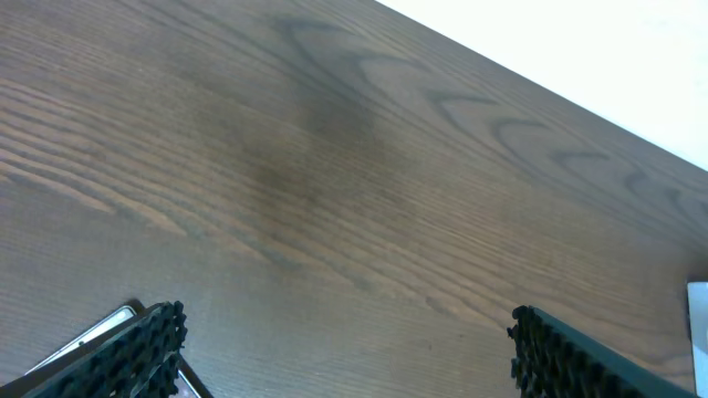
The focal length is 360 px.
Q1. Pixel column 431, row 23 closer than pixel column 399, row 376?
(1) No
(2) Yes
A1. 1

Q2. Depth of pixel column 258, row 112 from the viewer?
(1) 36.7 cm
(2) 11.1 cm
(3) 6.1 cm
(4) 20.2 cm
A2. 1

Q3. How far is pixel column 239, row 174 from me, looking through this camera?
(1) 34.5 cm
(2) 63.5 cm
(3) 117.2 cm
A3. 1

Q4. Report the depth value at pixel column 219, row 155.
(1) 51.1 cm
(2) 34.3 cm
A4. 2

